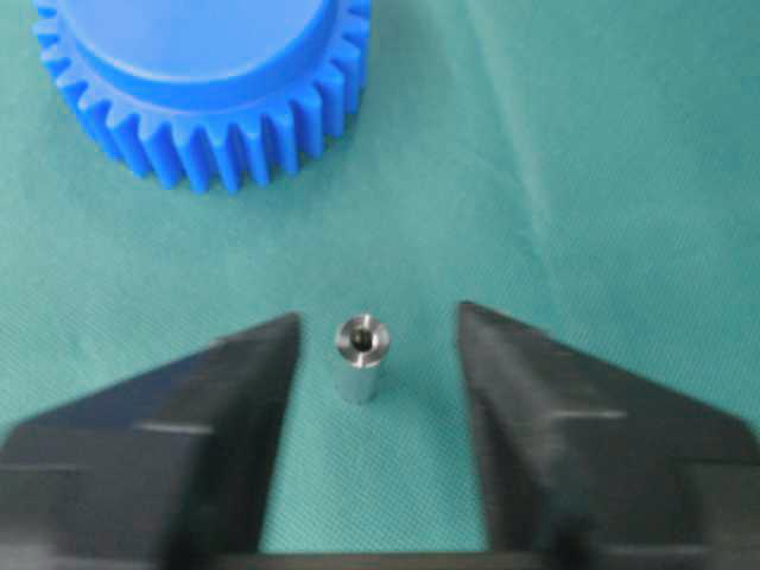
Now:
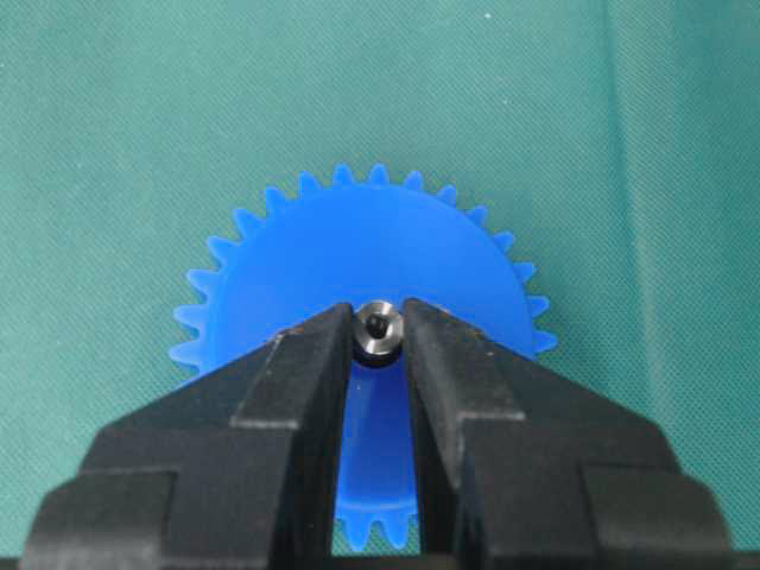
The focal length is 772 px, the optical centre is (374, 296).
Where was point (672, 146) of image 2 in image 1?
out of view
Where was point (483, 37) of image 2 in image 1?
out of view
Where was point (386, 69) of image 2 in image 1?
out of view
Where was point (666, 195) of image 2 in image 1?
out of view
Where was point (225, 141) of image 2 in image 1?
out of view
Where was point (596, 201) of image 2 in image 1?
out of view
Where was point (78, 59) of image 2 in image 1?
out of view
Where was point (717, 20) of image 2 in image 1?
out of view
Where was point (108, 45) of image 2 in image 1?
out of view
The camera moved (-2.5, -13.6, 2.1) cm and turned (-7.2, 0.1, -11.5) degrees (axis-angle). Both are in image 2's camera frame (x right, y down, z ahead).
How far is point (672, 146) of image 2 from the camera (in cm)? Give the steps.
Same point in image 1: out of view, so can't triangulate
Depth ≈ 22.9 cm
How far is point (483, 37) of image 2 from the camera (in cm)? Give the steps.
Same point in image 1: out of view, so can't triangulate
Depth ≈ 23.1 cm
